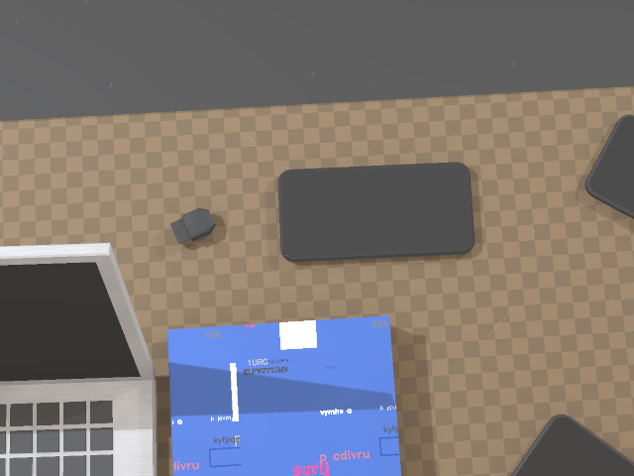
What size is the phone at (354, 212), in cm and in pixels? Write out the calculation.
True span ~ 14.3 cm
Edges: (280, 216), (472, 207)
Apparent span = sqrt((472 - 280)**2 + (216 - 207)**2) = 192 px
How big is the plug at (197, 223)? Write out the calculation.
True span ~ 3.0 cm
Edges: (174, 234), (211, 217)
Apparent span = sqrt((211 - 174)**2 + (234 - 217)**2) = 41 px
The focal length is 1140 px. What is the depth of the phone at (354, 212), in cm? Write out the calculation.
Depth = focal length * true span / apparent span = 1140 * 14.3 / 192 = 84.9 cm
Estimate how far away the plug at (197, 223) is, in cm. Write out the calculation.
Depth = focal length * true span / apparent span = 1140 * 3.0 / 41 = 83.4 cm
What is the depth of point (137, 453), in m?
0.81
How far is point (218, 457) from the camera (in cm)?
79.8
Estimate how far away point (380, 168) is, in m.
0.85
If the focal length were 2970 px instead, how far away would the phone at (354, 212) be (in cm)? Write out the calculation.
Depth = focal length * true span / apparent span = 2970 * 14.3 / 192 = 221.2 cm
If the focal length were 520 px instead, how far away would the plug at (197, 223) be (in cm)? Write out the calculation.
Depth = focal length * true span / apparent span = 520 * 3.0 / 41 = 38.0 cm
